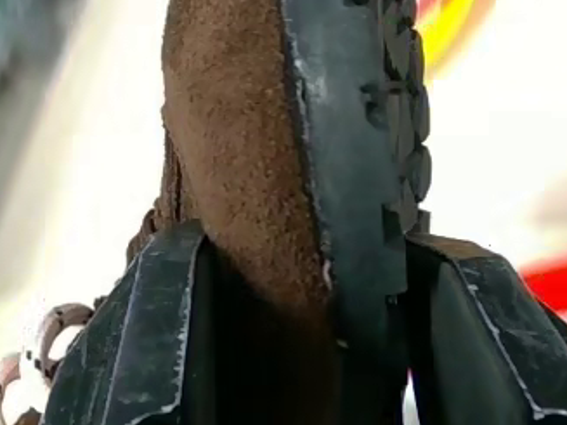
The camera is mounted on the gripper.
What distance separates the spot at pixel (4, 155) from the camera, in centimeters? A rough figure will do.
It's 63 centimeters away.
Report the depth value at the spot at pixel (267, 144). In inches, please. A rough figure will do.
Close to 3 inches.
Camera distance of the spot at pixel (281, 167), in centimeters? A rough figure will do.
Approximately 9 centimeters.
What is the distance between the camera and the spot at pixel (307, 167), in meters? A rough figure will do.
Maybe 0.08 meters.
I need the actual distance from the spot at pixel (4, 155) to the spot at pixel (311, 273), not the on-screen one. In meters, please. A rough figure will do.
I get 0.61 meters.
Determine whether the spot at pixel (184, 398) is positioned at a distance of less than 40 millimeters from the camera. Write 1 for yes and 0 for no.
0
